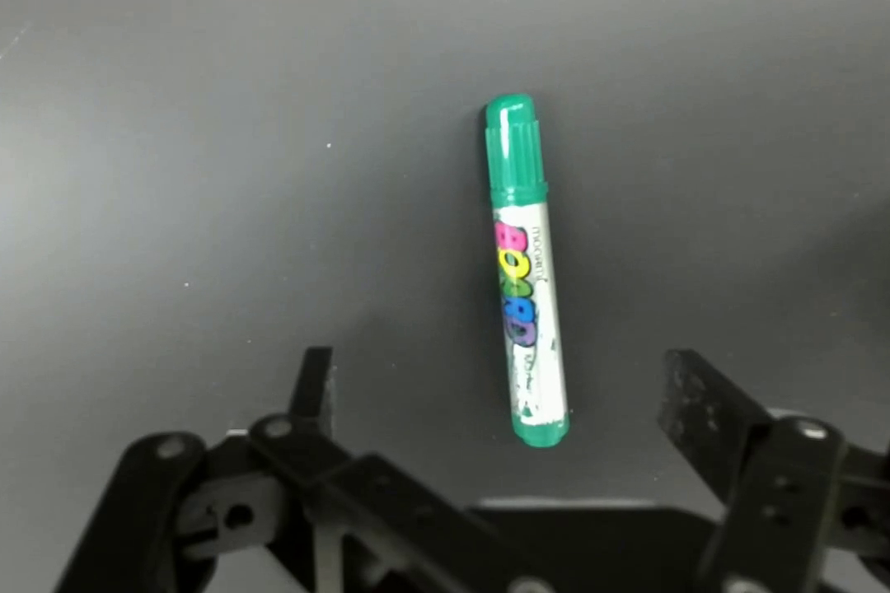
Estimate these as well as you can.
1. Could you tell me the width of the marker?
17 millimeters
2. Okay, and how long is the marker?
[A] 239 millimeters [B] 118 millimeters
B
